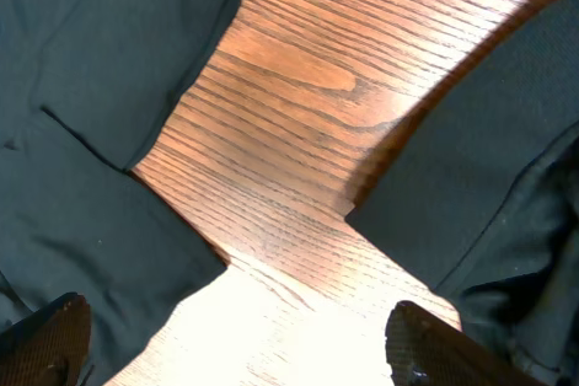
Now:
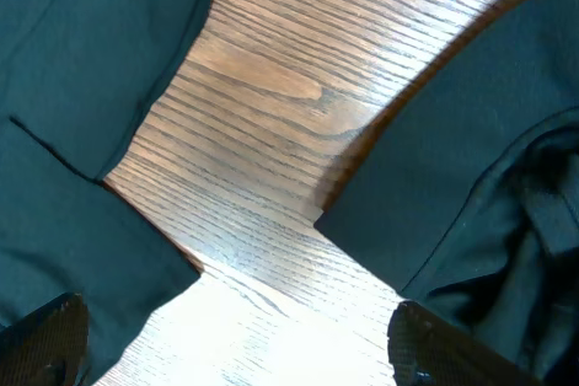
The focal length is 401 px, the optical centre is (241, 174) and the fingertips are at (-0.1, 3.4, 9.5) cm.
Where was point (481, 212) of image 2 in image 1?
[523, 209]
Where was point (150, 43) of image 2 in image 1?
[181, 33]
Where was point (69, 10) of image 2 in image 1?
out of view
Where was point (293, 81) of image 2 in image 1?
[326, 72]
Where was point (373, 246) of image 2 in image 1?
[407, 242]
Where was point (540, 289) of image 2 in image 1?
out of view
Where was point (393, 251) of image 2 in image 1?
[428, 247]
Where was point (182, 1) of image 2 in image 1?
out of view
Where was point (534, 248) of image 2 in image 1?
out of view
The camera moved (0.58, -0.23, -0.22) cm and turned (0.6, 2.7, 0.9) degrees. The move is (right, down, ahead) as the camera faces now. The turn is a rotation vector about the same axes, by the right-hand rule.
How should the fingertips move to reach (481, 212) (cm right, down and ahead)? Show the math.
Match in image 1: (523, 209)
Lens distortion: small
Without the rotation = (523, 209) rotated by (-0.6, -2.7, -0.9) degrees = (496, 208)
Shift in x = 496 - 481 = 15 px
Pixels from centre = 496 - 241 = 255 px
Depth = (focal length * move right - pixels from centre * move ahead) / shift = (401 * 0.58 - 255 * (-0.22)) / 15 = (232.58 - (-56.1)) / 15 = 288.68 / 15 = 19.2 cm
Right of the camera: about 11.6 cm
Down from the camera: about 1.9 cm
Offset = (right, down, depth) - fingertips = (11.6, 1.9, 19.2) - (-0.1, 3.4, 9.5) = (11.7, -1.5, 9.7) cm
Would closing now pinch that exact spot? no
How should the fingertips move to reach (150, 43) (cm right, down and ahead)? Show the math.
Match in image 1: (181, 33)
Lens distortion: small
Without the rotation = (181, 33) rotated by (-0.6, -2.7, -0.9) degrees = (160, 38)
Shift in x = 160 - 150 = 10 px
Pixels from centre = 160 - 241 = -81 px
Depth = (focal length * move right - pixels from centre * move ahead) / shift = (401 * 0.58 - (-81) * (-0.22)) / 10 = (232.58 - 17.82) / 10 = 214.76 / 10 = 21.5 cm
Right of the camera = (x - centre x) * depth / focal length = (150 - 241) * 21.5 / 401 = -4.9 cm
Down from the camera = (y - centre y) * depth / focal length = (43 - 174) * 21.5 / 401 = -7.0 cm
Offset = (right, down, depth) - fingertips = (-4.9, -7.0, 21.5) - (-0.1, 3.4, 9.5) = (-4.8, -10.4, 12.0) cm
Would closing now pinch that exact spot? no
